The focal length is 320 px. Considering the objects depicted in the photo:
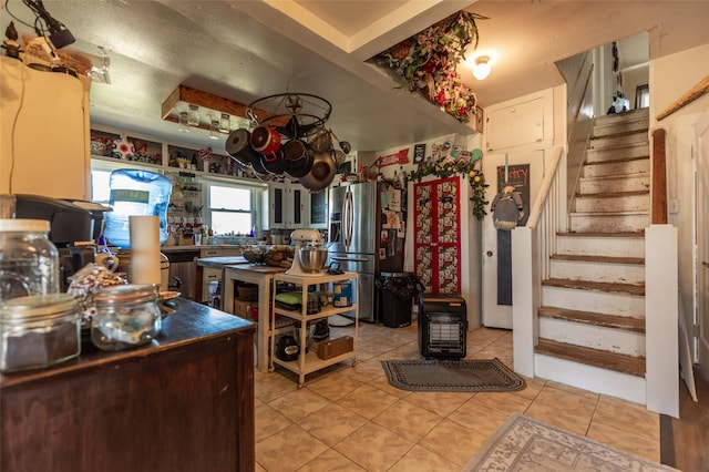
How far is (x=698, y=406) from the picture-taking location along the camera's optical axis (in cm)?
211

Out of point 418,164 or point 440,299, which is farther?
point 418,164

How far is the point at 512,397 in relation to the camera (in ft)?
7.41

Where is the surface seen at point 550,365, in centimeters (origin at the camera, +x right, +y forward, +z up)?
(155, 252, -102)

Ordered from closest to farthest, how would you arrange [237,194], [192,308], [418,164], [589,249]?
1. [192,308]
2. [589,249]
3. [418,164]
4. [237,194]

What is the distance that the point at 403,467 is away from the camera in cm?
157

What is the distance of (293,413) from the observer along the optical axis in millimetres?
2033

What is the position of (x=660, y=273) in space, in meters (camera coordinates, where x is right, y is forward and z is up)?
(2.01, 2.08, -0.24)

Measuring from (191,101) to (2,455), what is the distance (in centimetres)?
290

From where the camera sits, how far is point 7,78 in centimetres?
115

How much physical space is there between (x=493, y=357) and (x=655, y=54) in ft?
10.4

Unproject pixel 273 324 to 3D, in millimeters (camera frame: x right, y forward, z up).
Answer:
(-682, 2656, -738)

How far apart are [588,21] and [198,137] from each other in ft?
15.7

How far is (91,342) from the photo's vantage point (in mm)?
788

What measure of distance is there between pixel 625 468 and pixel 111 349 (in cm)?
224

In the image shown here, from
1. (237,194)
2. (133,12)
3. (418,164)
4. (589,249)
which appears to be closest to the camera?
(133,12)

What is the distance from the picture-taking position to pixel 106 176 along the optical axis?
4.54 metres

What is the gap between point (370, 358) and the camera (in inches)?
117

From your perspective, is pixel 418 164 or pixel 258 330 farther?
pixel 418 164

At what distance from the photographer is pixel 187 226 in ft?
16.8

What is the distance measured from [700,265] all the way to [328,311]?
3.03 m

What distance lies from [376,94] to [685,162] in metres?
2.80

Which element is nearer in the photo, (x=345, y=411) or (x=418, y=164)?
(x=345, y=411)
